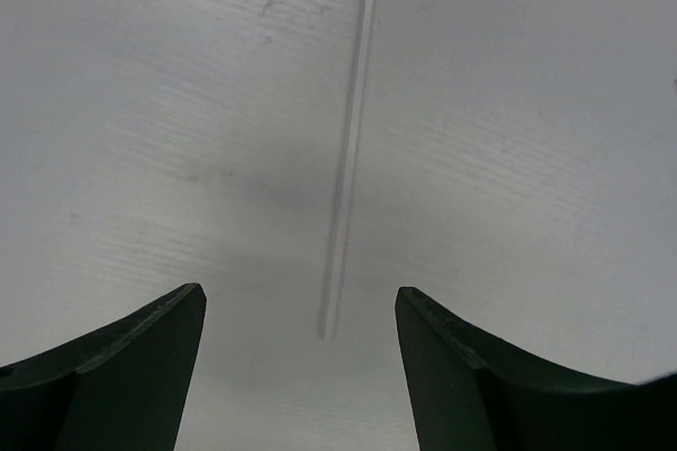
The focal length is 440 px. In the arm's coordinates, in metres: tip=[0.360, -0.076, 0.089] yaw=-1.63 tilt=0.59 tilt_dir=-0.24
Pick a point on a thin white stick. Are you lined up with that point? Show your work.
Thin white stick: pixel (343, 192)
Where the gripper would land: (287, 237)
Offset right in the image ≈ 0.027 m
Offset up in the image ≈ 0.022 m
Image right, in the arm's axes = (cos(yaw), sin(yaw)) = (cos(-1.63), sin(-1.63)) = (-0.059, -0.998)
Image up, in the arm's axes = (-sin(yaw), cos(yaw)) = (0.998, -0.059)
Move = offset right * image right + offset up * image up = 0.027 * (-0.059, -0.998) + 0.022 * (0.998, -0.059) = (0.020, -0.028) m
New position = tip + move = (0.360, -0.076) + (0.020, -0.028) = (0.380, -0.104) m
Length of the move = sqrt(0.020^2 + (-0.028)^2) = 0.034 m
Lined up (within 0.02 m)? 0.034 >= 0.02, so no
